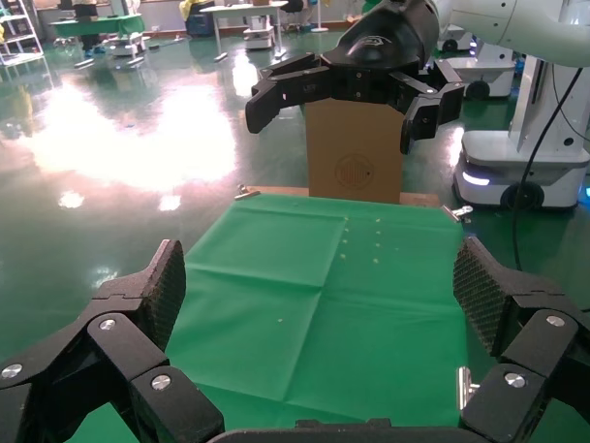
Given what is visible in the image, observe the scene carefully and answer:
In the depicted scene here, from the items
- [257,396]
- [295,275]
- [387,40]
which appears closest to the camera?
[387,40]

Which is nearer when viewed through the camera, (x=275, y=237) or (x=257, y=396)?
(x=257, y=396)

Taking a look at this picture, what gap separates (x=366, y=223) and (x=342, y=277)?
0.713 ft

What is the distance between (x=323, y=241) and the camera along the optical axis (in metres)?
0.959

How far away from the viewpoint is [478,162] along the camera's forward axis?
7.254ft

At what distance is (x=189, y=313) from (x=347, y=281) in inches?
12.25

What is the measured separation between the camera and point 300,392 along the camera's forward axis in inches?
24.77

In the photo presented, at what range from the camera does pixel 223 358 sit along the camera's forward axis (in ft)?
2.231

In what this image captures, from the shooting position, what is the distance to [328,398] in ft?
2.031

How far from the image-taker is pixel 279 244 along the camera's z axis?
3.105ft

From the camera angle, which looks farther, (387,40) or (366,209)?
(366,209)

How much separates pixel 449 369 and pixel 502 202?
1795 mm

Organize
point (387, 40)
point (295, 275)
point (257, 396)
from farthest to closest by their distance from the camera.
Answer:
point (295, 275) → point (257, 396) → point (387, 40)

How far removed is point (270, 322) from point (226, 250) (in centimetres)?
23.6

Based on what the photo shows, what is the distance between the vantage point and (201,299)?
79.4cm

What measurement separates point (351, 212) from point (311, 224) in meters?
0.115

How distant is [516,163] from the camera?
2.124 m

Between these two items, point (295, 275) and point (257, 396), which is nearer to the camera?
point (257, 396)

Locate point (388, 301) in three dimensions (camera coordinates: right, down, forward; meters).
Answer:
(0.177, 0.152, 0.793)

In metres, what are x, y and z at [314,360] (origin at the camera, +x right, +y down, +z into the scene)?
(0.031, 0.225, 0.680)

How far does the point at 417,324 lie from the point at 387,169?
1.183 metres

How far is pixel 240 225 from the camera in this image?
3.299 ft

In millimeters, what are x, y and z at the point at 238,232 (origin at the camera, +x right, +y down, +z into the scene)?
(-131, 25, 980)
